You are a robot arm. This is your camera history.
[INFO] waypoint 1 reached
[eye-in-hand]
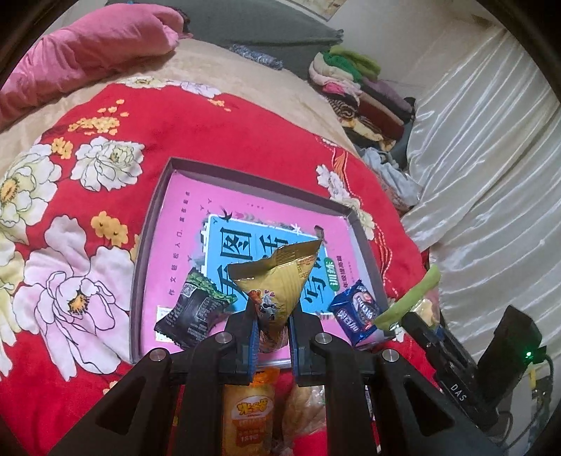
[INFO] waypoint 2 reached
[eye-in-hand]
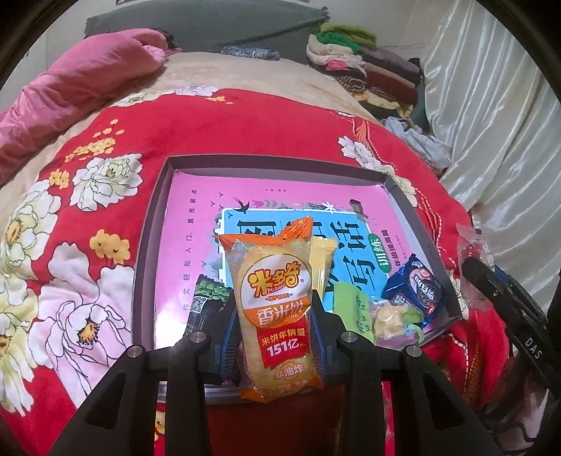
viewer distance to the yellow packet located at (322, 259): 167 millimeters.
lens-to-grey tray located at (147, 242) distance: 151 millimeters.
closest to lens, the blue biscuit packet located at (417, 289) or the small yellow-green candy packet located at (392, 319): The small yellow-green candy packet.
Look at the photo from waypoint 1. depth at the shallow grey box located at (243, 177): 278 millimeters.
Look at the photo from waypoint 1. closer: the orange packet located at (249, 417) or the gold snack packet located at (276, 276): The gold snack packet.
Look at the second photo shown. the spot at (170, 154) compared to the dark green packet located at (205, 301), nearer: The dark green packet located at (205, 301).
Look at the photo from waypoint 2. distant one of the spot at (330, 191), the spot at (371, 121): The spot at (371, 121).
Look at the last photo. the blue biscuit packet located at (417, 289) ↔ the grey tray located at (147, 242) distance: 245 millimeters.
